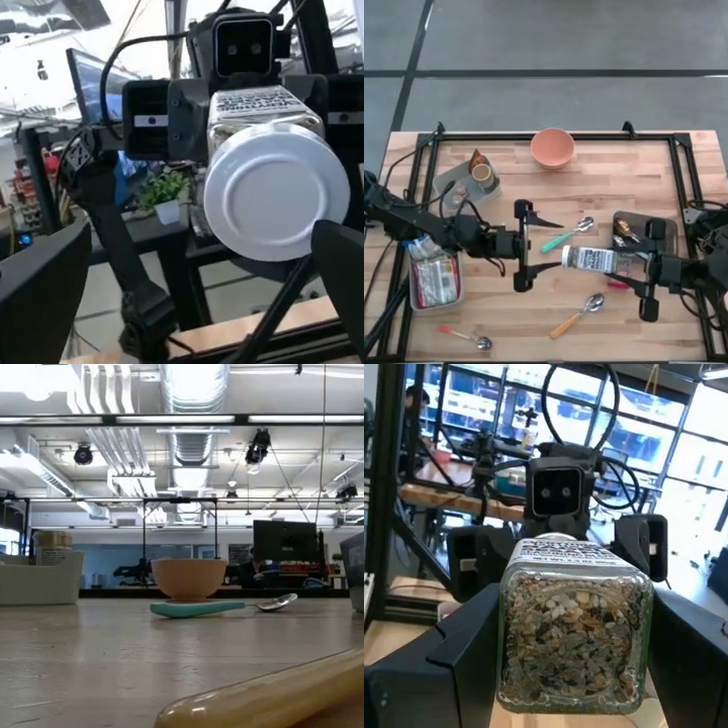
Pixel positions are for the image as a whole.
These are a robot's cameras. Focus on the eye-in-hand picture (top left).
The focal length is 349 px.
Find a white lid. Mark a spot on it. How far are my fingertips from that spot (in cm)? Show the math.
Where the fingertips would meet: at (204, 234), depth ≈ 11.0 cm
White lid: at (276, 197), depth ≈ 10.3 cm
Forward = object depth - fingertip depth = 10.3 - 11.0 = -0.7 cm
Right of the fingertips ≈ 2.1 cm
Down from the fingertips ≈ -1.2 cm
Total distance = sqrt(forward^2 + right^2 + down^2) = sqrt((-0.7)^2 + 2.1^2 + (-1.2)^2) = 2.5 cm
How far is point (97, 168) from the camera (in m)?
0.559
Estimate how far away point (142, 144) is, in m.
0.280
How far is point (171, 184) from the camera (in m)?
1.089
